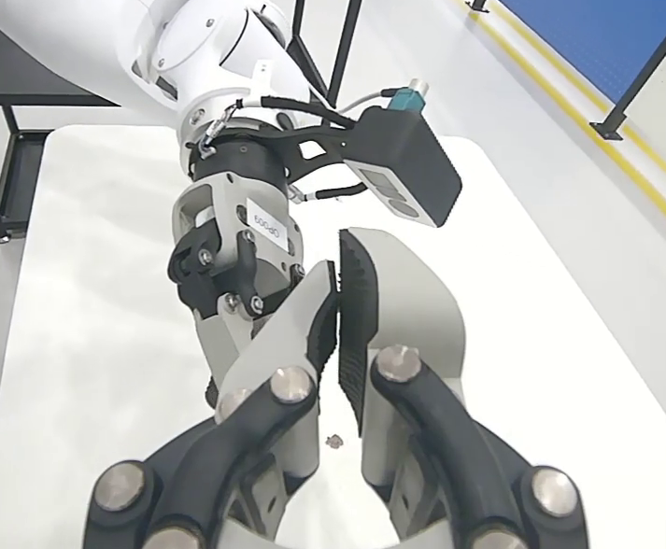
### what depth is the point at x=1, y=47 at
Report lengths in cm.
75.6

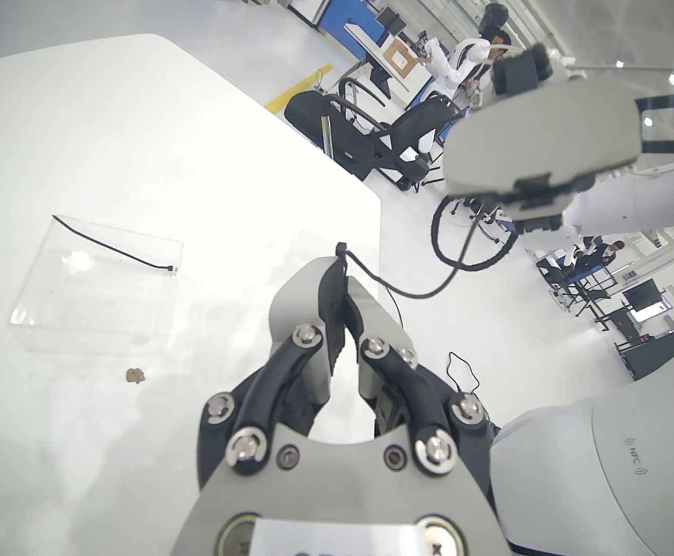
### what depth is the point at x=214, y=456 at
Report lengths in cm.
6.4

